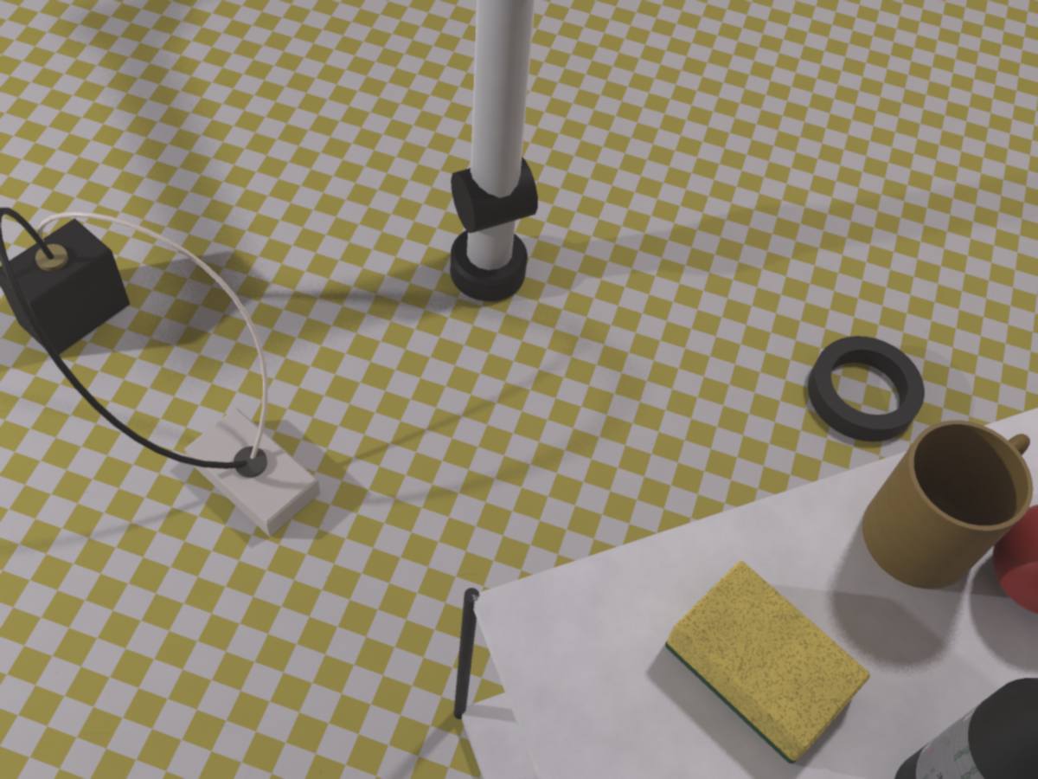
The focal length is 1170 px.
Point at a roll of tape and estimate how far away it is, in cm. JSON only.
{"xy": [881, 361], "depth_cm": 117.4}
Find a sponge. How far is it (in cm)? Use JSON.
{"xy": [766, 661], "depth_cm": 71.1}
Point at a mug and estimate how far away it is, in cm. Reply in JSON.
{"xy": [960, 488], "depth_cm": 79.6}
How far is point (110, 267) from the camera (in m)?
1.100
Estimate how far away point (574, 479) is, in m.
1.091
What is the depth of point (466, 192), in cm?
108.0
